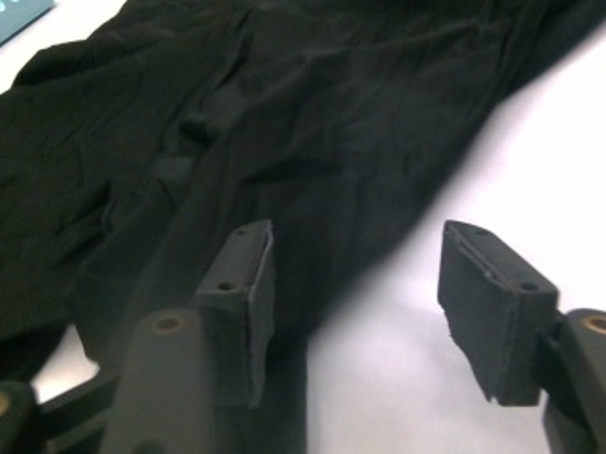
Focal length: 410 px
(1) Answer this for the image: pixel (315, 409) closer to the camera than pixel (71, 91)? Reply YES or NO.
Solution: YES
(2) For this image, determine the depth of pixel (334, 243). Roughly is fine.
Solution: 14 cm
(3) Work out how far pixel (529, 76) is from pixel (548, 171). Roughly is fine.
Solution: 5 cm
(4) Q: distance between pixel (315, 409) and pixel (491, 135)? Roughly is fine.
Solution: 12 cm
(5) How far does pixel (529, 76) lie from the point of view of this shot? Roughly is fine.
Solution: 17 cm
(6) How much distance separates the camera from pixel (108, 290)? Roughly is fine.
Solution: 15 cm
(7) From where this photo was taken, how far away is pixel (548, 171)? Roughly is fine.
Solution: 15 cm
